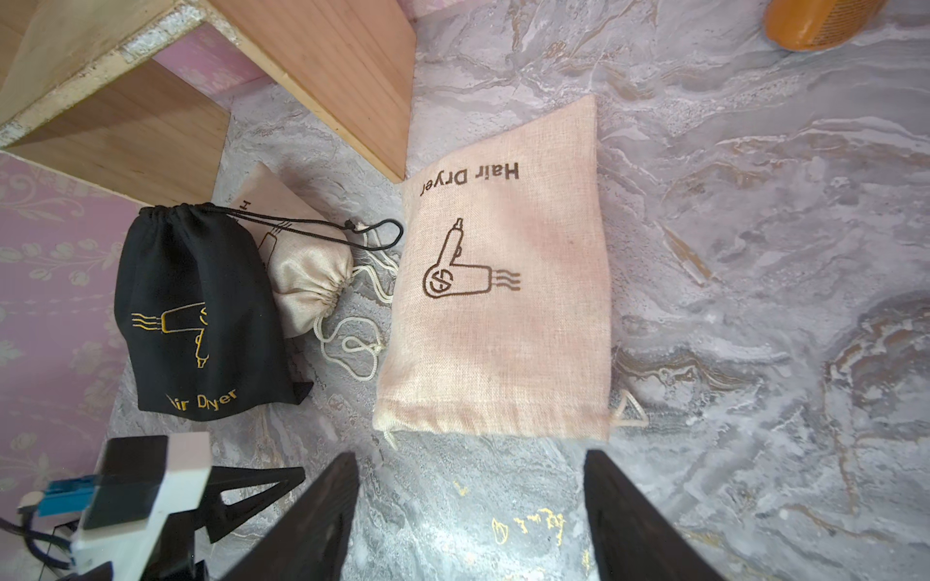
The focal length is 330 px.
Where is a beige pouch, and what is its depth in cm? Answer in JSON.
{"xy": [499, 358], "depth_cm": 22.3}
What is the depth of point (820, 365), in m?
0.208
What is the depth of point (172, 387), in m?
0.327
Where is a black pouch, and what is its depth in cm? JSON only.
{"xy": [198, 321], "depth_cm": 32.7}
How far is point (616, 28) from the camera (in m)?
0.316
